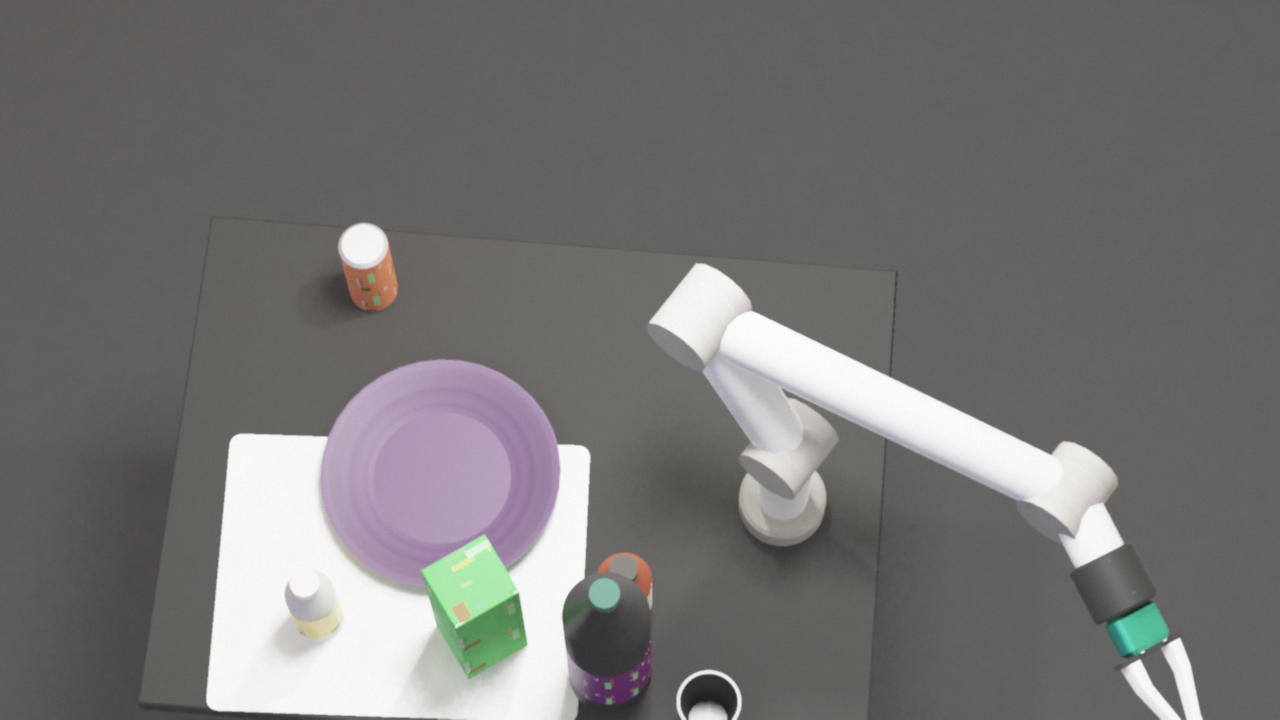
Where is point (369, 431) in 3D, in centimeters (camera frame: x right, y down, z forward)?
(-29.5, 7.8, 323.4)

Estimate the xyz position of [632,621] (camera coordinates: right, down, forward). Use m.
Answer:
(-0.007, 0.256, 2.900)

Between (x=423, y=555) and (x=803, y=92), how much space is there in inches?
52.51

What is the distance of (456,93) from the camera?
4.285m

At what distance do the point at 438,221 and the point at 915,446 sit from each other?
144.1cm

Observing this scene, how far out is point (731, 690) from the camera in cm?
307.1

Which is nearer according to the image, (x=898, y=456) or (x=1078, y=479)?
(x=1078, y=479)

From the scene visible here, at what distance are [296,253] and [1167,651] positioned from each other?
1.063 metres

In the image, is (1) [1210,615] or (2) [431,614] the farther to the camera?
(1) [1210,615]

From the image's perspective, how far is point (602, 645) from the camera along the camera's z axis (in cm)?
290.2

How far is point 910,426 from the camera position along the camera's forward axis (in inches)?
114.24

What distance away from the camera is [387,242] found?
3.181 m

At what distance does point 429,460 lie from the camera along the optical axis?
10.590 ft

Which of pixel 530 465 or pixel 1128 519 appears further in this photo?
pixel 1128 519

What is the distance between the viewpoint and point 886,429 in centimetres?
290.6

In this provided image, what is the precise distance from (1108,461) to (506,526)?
1.189 metres

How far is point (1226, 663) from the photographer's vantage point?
3.982m
